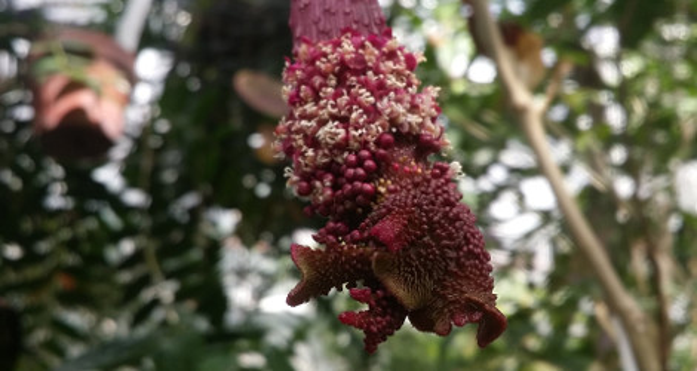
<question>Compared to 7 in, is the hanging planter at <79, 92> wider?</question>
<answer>no</answer>
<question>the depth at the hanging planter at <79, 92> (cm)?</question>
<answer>Roughly 190.1 cm from the viewpoint.</answer>
